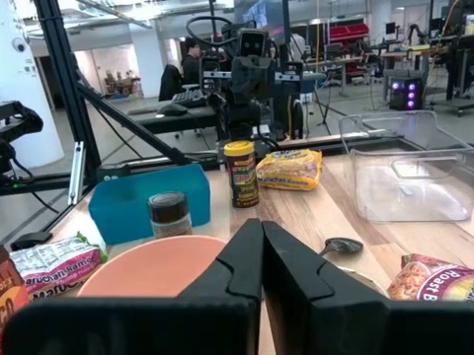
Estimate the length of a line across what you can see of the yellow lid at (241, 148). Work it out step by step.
Actual size ≈ 4.7 cm
Edges: (224, 148), (253, 148)
Size in pixels = 253 − 224 = 29 px
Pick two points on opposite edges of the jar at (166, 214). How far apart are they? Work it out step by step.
Actual size ≈ 4.2 cm
Edges: (150, 216), (188, 212)
Size in pixels = √((188 − 150)² + (216 − 212)²) = 38 px
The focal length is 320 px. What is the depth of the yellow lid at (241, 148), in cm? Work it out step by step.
Distance from the camera = focal length × actual size / size in pixels = 320 × 4.7 / 29 = 51.9 cm
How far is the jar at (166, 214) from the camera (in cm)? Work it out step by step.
Distance from the camera = focal length × actual size / size in pixels = 320 × 4.2 / 38 = 35.4 cm
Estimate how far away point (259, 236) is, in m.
0.090
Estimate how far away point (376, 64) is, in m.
4.000
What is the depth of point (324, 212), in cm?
50.2
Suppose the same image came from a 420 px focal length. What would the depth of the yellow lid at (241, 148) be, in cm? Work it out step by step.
Distance from the camera = focal length × actual size / size in pixels = 420 × 4.7 / 29 = 68.1 cm
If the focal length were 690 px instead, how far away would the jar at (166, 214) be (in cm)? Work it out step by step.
Distance from the camera = focal length × actual size / size in pixels = 690 × 4.2 / 38 = 76.3 cm
